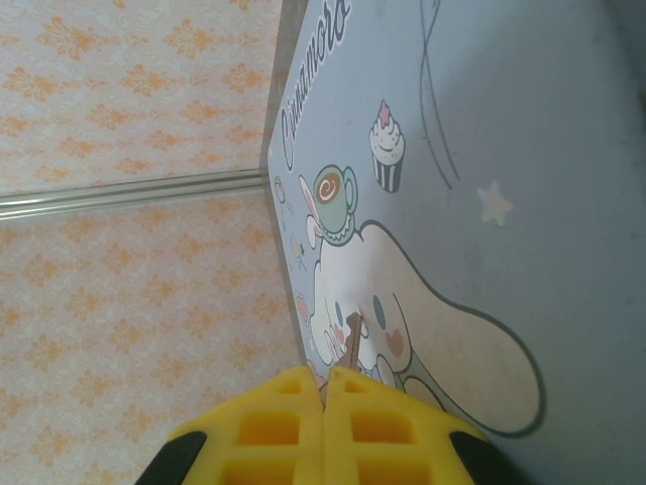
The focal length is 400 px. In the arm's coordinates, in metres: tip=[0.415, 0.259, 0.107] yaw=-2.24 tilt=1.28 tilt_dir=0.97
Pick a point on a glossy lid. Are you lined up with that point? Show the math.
Glossy lid: pixel (505, 152)
Where the gripper would land if lowered vertically: (411, 367)
Gap right in the picture ≈ 0.011 m
Gap up in the picture ≈ 0.059 m
Picture right, in the arm's axes = (cos(yaw), sin(yaw)) = (cos(-2.24), sin(-2.24)) = (-0.620, -0.784)
Picture up, in the arm's axes = (-sin(yaw), cos(yaw)) = (0.784, -0.620)
Move = gap right · picture right + gap up · picture up = 0.011 · (-0.620, -0.784) + 0.059 · (0.784, -0.620) = (0.039, -0.045) m
Target = tip + move = (0.415, 0.259) + (0.039, -0.045) = (0.454, 0.214) m
Length of the move = √(0.039² + (-0.045)²) = 0.060 m
Lined up (within 0.02 m)? 0.060 ≥ 0.02, so no
